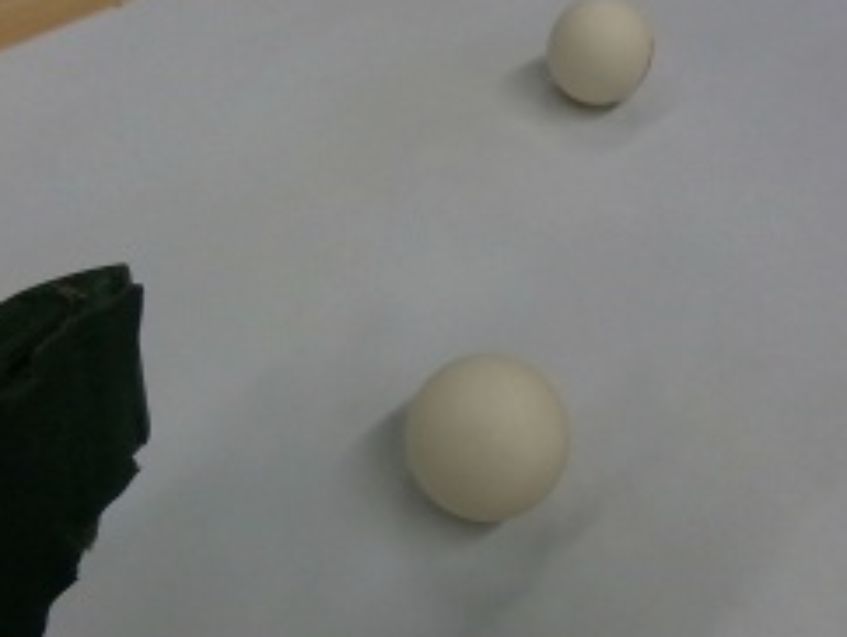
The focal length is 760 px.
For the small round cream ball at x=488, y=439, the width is 0.04 metres.
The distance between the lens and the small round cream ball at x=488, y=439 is 0.17 metres.
